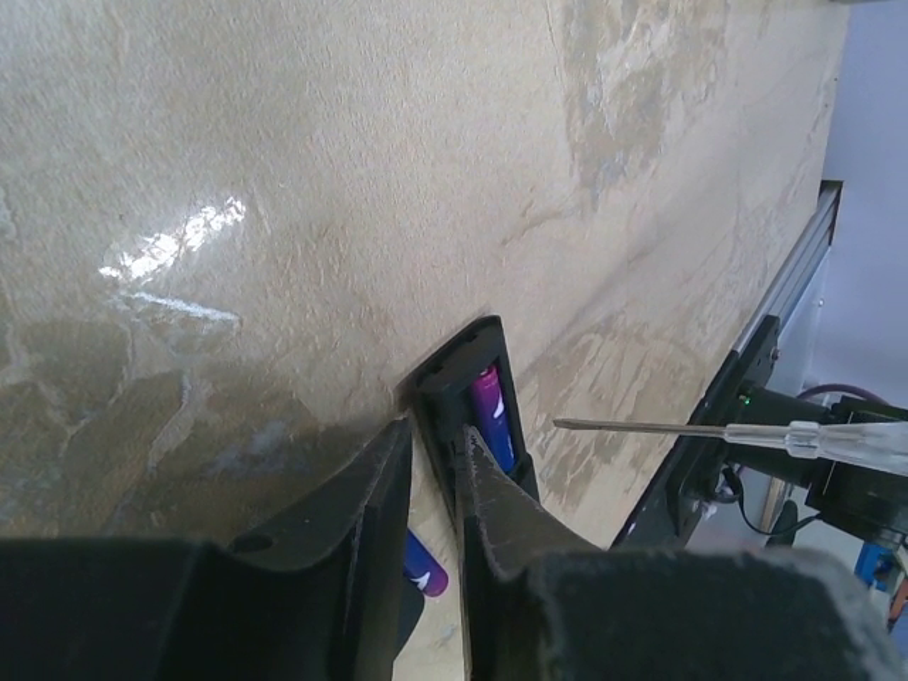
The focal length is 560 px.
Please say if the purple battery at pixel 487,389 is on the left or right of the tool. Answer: Right, as far as I can tell.
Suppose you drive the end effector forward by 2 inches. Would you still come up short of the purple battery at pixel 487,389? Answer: no
